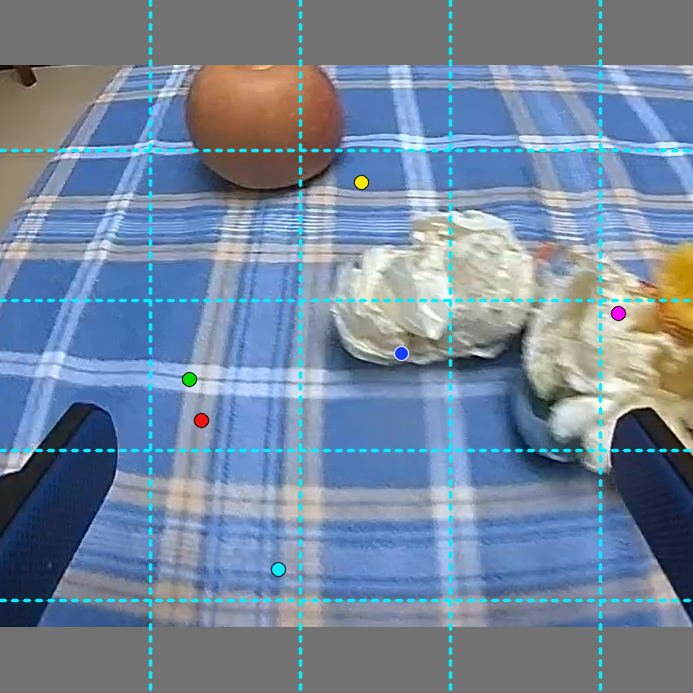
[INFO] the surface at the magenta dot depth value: 161 mm
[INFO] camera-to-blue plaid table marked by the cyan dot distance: 174 mm
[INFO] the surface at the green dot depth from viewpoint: 219 mm
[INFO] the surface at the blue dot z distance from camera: 197 mm
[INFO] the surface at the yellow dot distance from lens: 284 mm
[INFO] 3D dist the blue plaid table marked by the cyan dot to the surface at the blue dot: 80 mm
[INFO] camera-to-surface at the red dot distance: 208 mm
